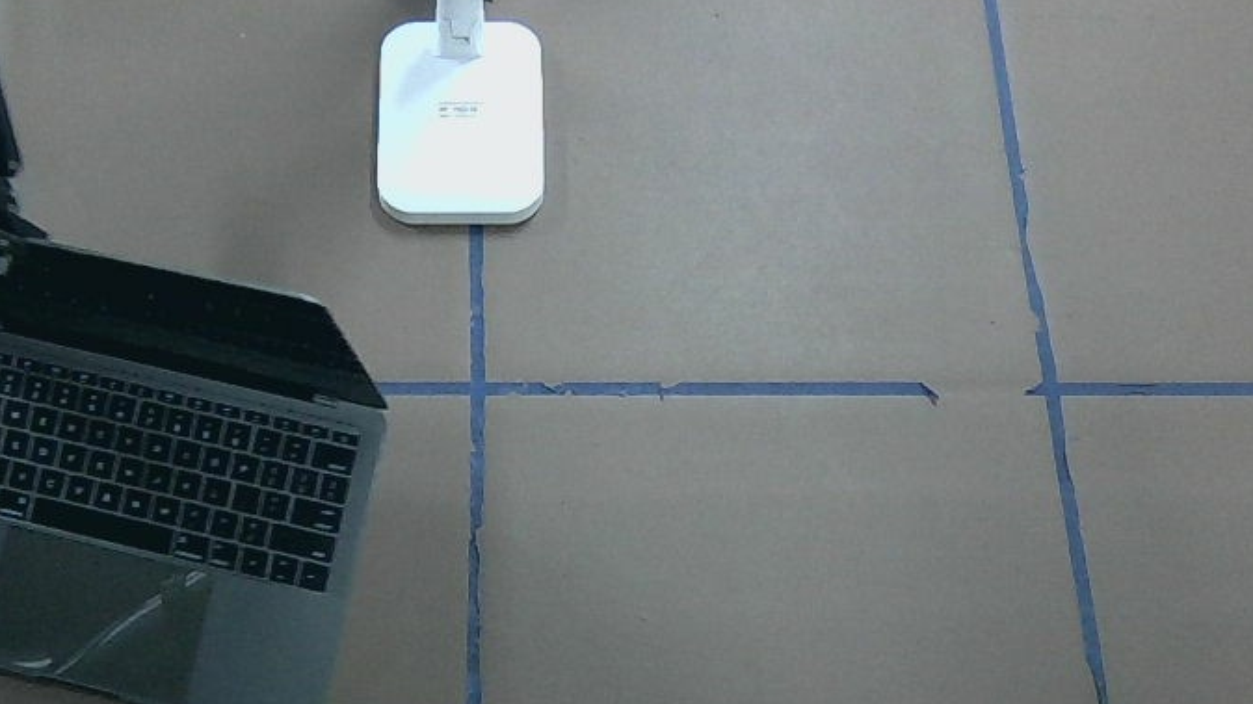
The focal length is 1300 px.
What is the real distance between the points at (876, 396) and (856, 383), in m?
0.017
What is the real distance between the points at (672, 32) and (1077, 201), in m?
0.330
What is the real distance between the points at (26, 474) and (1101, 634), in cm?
69.4
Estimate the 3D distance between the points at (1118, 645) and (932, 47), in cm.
48.6
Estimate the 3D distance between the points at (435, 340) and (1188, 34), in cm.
64.3
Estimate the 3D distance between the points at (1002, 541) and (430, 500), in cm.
38.0
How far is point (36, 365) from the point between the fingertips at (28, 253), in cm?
20.2
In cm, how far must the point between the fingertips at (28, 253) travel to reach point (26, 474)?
22.3
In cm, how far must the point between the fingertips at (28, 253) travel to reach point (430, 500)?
31.6
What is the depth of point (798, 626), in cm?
83.6
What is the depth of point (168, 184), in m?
0.953
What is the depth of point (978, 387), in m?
0.900
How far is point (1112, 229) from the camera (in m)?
0.945
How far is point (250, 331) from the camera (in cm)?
82.5
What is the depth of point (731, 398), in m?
0.895
